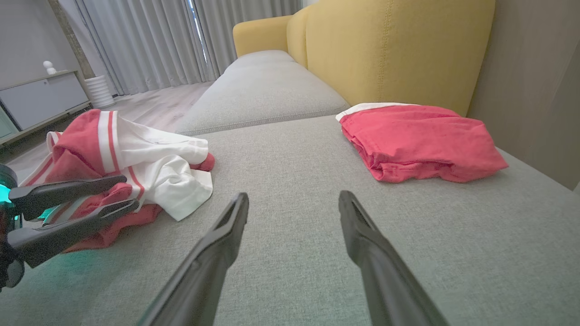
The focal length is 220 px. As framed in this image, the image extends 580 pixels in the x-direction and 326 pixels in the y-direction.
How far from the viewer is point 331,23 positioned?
33.00 inches

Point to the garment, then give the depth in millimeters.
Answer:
(135, 154), 236 millimeters

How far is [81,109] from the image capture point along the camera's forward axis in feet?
7.821

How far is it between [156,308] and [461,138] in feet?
1.075

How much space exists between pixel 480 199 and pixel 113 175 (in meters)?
0.375

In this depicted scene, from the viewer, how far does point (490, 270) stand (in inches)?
6.74

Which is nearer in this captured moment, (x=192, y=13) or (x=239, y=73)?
(x=239, y=73)

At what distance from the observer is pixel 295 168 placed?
0.294 meters

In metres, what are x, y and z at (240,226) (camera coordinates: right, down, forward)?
(-0.021, 0.019, 0.093)

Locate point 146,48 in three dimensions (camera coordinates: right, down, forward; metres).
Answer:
(-2.049, -1.885, 3.083)

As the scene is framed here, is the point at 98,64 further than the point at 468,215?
Yes

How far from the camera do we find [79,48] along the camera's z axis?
2462 mm

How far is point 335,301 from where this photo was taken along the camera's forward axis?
0.543 ft

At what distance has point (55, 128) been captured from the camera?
211.5 centimetres

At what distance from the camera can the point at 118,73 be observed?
319.4 centimetres

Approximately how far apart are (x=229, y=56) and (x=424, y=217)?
368.5cm

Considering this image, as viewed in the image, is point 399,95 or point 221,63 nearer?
point 399,95

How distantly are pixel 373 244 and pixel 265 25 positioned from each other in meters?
2.836

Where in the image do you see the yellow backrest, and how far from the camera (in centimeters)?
(385, 45), 52.9 centimeters
